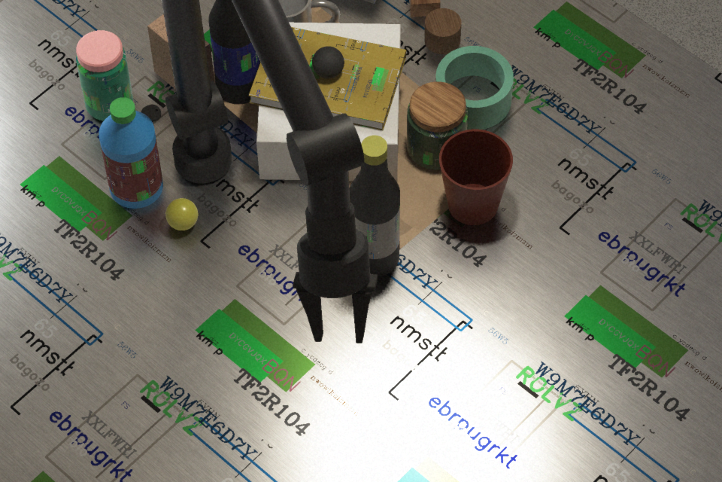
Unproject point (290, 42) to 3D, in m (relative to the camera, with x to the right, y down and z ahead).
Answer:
(-0.069, -0.195, 2.014)

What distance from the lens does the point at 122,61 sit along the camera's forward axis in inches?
100.48

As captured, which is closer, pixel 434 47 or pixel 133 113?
pixel 133 113

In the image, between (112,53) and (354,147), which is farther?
(112,53)

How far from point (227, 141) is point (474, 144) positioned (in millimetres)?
311

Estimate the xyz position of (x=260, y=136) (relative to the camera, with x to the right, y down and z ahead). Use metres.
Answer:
(-0.123, -0.128, 2.509)

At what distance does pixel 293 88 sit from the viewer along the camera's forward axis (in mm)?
2005

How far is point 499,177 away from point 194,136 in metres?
0.378

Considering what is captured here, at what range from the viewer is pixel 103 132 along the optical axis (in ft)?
8.077

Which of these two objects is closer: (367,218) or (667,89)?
(367,218)

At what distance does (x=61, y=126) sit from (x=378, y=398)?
56.6 centimetres

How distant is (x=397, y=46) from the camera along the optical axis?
258.3 centimetres

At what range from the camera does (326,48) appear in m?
2.513

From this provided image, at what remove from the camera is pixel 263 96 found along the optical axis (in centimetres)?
252.2

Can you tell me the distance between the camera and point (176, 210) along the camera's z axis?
2504mm

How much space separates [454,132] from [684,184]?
0.301 m

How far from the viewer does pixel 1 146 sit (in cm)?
260.5
